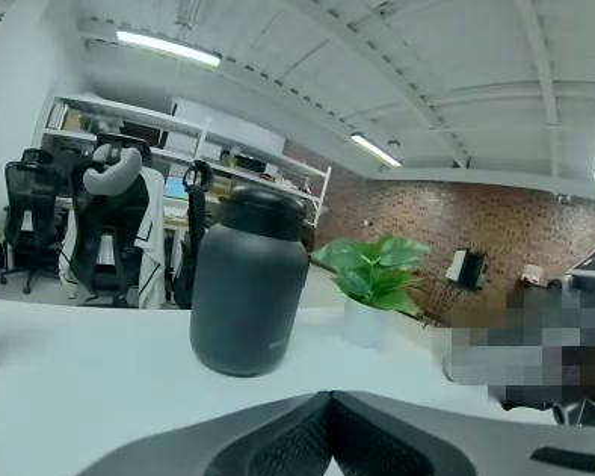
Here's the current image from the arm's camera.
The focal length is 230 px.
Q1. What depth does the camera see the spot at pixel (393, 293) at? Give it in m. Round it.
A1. About 0.37 m

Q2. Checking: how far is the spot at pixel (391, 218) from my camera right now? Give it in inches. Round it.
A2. About 162 in

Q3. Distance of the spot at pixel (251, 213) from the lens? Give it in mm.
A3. About 245 mm

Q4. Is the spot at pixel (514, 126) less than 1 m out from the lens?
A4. No

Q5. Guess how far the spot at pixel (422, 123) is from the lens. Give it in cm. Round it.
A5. About 289 cm

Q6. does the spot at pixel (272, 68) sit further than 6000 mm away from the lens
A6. No

